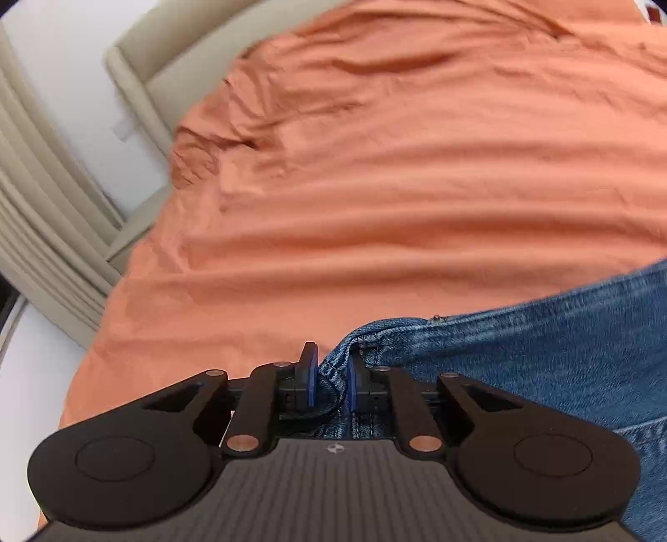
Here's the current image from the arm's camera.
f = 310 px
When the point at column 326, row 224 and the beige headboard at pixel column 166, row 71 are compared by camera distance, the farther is the beige headboard at pixel column 166, row 71.
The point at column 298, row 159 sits 15.6 inches from the camera.
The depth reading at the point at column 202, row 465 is 1.9 inches.
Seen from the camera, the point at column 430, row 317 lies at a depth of 7.2 inches.
